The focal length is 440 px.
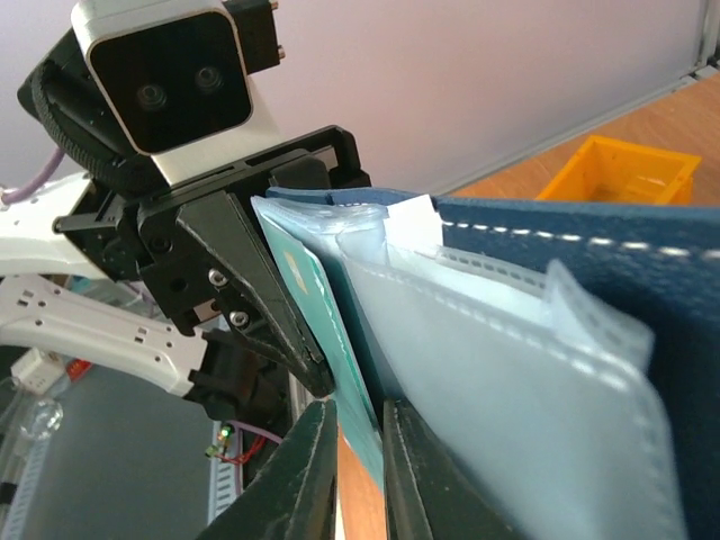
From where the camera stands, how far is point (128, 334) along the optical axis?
1.439ft

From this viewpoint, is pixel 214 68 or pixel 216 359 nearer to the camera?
pixel 214 68

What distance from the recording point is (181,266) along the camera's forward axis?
0.170 m

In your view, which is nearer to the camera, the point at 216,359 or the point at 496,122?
the point at 216,359

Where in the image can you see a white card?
[413, 219]

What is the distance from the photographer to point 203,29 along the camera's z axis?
124mm

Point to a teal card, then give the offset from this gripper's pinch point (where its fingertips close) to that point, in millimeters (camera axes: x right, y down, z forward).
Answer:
(321, 326), offset (-10, -19, 15)

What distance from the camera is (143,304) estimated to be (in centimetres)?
79.7

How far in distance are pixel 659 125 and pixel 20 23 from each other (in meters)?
0.806

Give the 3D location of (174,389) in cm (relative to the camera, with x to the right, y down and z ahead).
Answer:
(-19.0, 12.8, 45.9)

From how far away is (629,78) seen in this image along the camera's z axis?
0.671 m

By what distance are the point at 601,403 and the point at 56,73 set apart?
0.761 ft

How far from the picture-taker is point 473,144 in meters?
0.708

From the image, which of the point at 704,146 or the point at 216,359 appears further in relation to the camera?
the point at 704,146

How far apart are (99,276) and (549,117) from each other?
0.670 meters

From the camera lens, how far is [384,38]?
0.569m

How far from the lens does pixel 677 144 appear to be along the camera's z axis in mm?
566

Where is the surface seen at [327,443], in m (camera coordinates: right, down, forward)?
(-0.005, 0.031, 0.076)

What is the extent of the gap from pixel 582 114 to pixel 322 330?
0.743 metres
